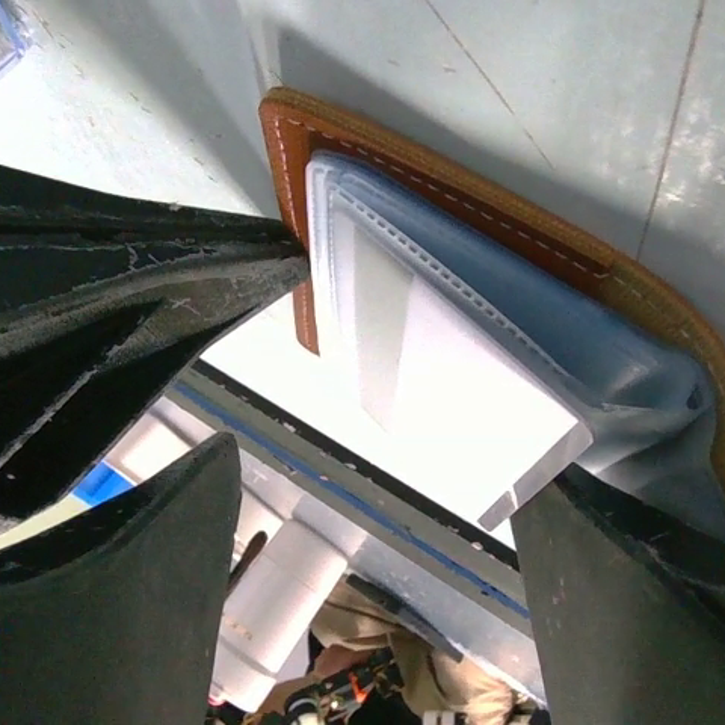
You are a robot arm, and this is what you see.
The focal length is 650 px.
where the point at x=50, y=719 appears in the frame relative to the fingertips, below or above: below
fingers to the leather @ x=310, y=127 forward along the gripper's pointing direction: 1.2 cm
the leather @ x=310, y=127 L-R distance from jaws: 1.0 cm left
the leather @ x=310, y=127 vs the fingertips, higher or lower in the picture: higher
